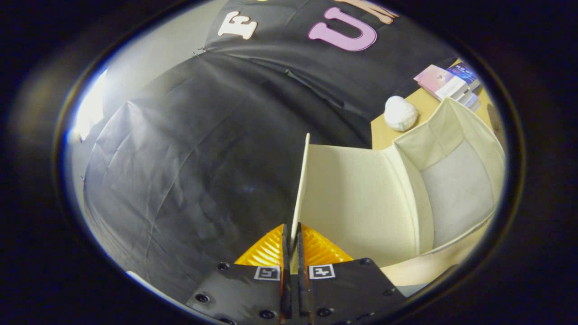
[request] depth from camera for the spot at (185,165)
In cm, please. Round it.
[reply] 38 cm
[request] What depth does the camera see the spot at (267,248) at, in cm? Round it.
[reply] 9 cm
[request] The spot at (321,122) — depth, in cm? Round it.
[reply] 67 cm
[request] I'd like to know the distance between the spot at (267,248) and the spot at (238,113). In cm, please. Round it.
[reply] 54 cm
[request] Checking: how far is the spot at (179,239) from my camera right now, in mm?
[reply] 315 mm
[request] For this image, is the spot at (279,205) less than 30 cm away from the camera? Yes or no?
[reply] no
